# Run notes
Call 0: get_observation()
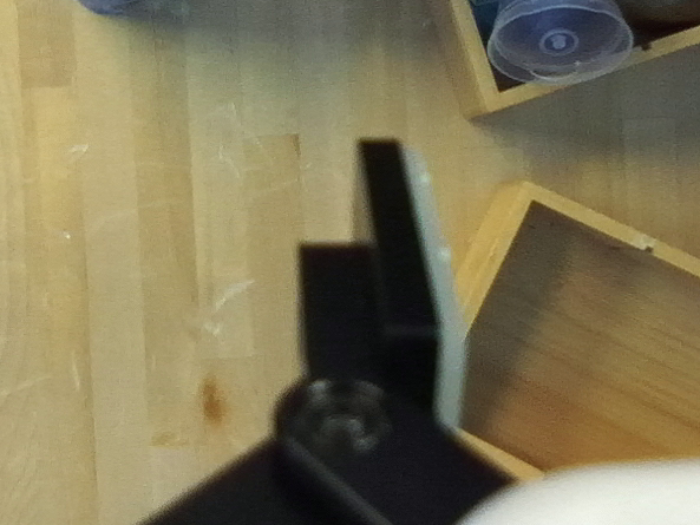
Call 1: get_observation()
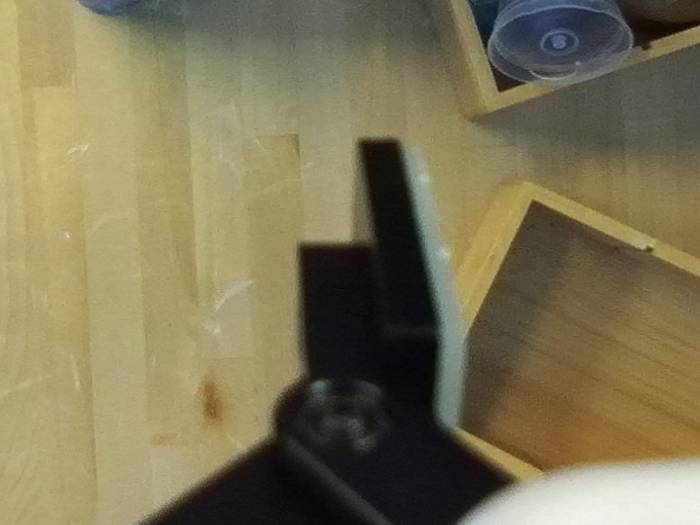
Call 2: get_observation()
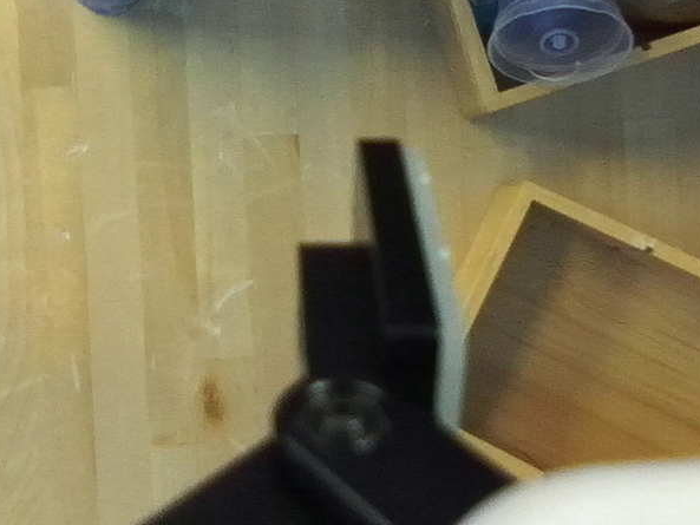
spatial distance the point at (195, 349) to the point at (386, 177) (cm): 51.2
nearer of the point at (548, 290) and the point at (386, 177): point at (386, 177)
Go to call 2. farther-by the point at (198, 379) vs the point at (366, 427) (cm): 53.1
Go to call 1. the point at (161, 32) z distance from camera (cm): 62.5
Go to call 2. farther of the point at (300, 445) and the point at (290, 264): point at (290, 264)
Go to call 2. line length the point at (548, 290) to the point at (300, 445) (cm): 55.0
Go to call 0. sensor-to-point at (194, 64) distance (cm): 62.8
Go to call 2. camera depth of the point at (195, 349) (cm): 63.5
